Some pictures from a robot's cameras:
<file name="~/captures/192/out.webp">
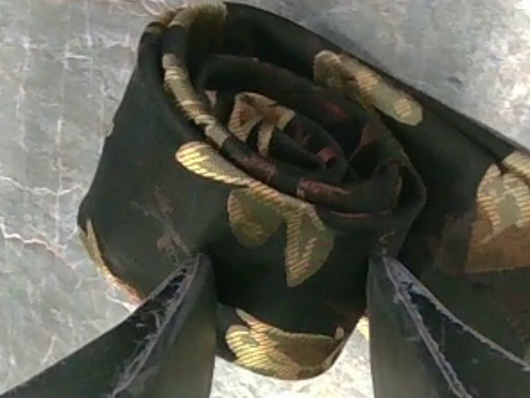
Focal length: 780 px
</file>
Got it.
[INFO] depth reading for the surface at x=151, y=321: 0.109 m
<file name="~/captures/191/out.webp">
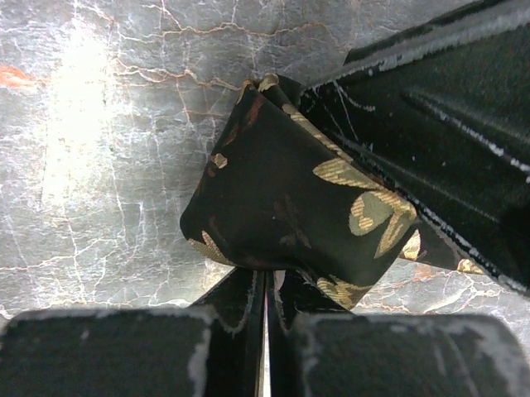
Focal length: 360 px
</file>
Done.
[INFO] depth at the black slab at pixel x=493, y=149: 0.080 m
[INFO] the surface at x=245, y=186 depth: 0.099 m
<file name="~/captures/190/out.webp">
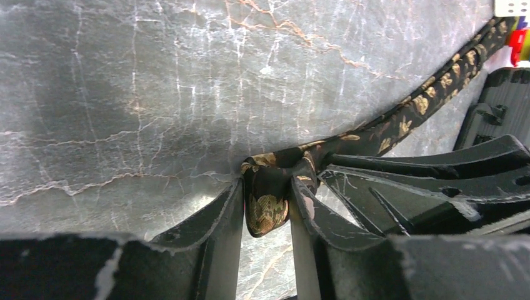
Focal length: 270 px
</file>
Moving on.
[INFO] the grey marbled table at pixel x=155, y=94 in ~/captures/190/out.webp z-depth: 0.116 m
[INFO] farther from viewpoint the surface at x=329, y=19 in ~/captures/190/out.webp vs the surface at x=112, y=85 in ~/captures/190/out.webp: the surface at x=329, y=19 in ~/captures/190/out.webp
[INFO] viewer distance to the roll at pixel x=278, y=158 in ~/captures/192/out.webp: 0.143 m
